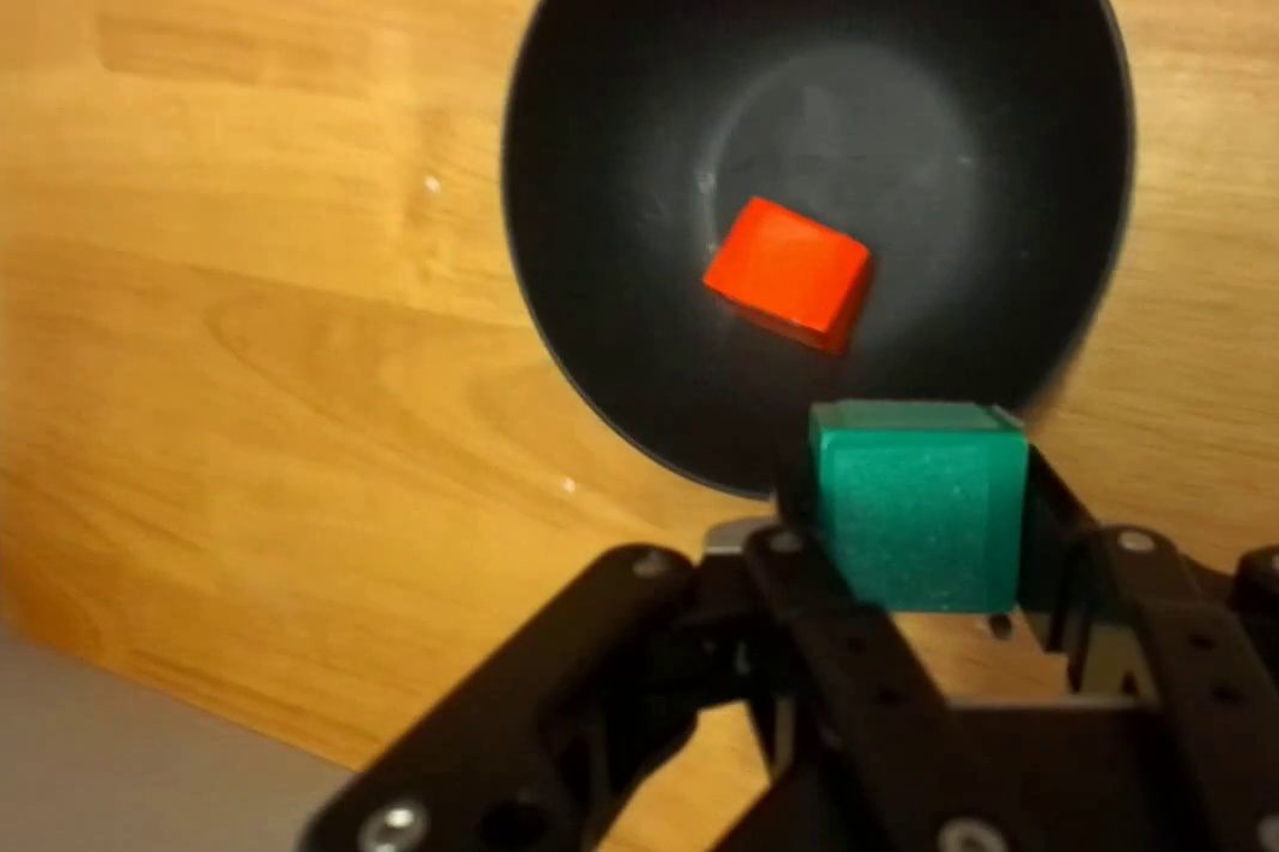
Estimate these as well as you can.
Before the grasp: does the green block at 920,462 fit within a 0.71 in grip aperture?
Answer: no
I'm trying to figure out if the green block at 920,462 or the orange block at 790,267 is closer to the camera. Which?
Answer: the green block
What's the length of the vector from the orange block at 790,267 to the green block at 920,462? No need to be exact.
Answer: 5 in
